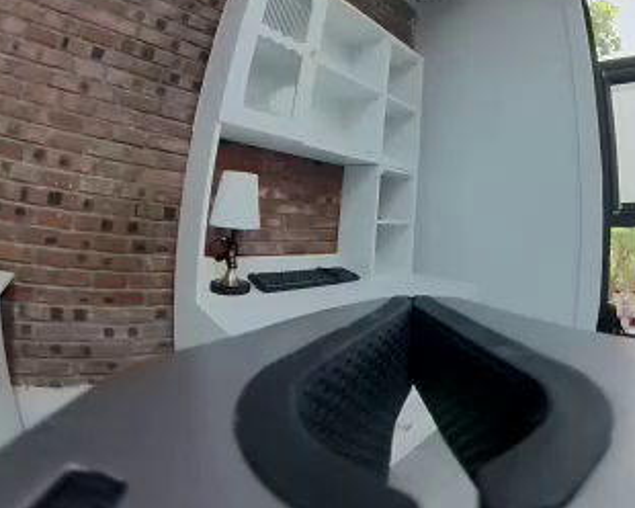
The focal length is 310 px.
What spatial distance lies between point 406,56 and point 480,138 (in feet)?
1.979

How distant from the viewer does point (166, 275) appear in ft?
3.824

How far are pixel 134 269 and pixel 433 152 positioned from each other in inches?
59.92

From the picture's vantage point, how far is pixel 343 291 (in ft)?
3.863

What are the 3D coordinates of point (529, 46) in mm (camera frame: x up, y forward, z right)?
(1050, 1106, 1091)

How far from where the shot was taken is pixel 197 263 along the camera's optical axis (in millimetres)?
918

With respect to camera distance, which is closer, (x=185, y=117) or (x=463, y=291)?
(x=185, y=117)

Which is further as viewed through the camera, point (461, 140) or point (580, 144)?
point (461, 140)

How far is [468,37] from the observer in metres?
1.371

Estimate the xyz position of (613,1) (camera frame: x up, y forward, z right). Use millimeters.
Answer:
(1381, 838, 1696)

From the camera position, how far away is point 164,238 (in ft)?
3.724

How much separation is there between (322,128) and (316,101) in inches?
4.96

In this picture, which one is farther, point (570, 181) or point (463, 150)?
point (463, 150)

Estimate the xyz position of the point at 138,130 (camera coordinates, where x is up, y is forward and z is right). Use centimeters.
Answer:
(37.5, 99.4, -63.5)

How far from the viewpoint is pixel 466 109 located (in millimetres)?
1436

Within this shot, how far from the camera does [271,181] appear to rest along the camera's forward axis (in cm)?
133.2

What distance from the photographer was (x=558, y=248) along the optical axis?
1.170 metres

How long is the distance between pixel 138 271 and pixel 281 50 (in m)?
0.899

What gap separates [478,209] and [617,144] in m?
0.884

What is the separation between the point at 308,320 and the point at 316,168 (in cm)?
141.5

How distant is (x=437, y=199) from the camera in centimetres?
161.4
